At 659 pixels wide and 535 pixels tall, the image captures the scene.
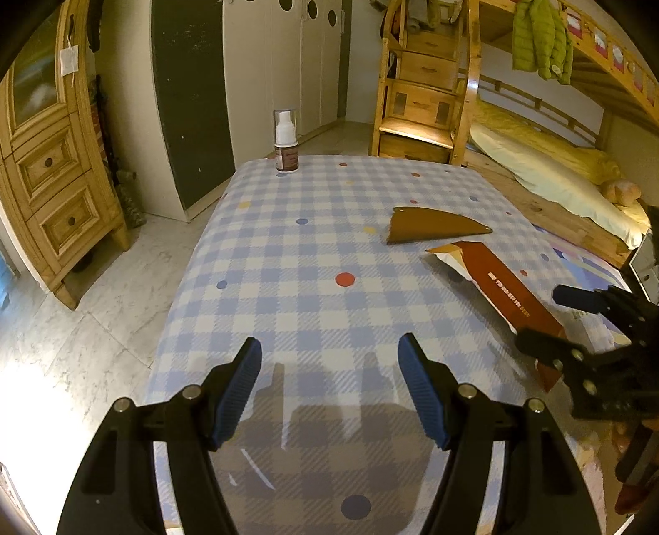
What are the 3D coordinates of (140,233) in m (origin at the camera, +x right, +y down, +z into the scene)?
(-0.894, -0.174, 0.971)

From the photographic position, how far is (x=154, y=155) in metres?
0.79

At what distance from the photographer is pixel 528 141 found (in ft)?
4.83

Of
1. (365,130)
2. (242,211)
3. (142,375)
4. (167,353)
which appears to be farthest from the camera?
(365,130)

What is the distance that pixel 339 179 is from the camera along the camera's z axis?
33.9 centimetres

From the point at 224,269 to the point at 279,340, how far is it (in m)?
0.09

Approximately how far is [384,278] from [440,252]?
55mm

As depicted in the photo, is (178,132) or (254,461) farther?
(178,132)

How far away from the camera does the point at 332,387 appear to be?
0.14 metres

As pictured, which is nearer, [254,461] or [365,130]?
[254,461]

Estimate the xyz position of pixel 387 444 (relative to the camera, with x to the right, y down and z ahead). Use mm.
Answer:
(32, 95, 112)

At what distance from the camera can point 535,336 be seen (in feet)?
0.38

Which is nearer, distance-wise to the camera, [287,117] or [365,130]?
[287,117]

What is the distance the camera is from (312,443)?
11.3cm

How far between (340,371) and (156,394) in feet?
0.41

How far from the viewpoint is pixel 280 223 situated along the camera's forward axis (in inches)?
10.11

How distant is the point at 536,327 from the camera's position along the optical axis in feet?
0.48

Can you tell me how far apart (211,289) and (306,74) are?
189.4 cm

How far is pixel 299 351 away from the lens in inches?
6.10

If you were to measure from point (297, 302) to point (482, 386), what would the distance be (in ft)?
0.47

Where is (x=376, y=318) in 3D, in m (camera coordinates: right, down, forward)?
(0.033, 0.035, 0.175)

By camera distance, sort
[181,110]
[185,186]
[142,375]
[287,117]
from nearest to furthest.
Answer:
[287,117]
[142,375]
[181,110]
[185,186]

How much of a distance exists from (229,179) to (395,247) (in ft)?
3.91
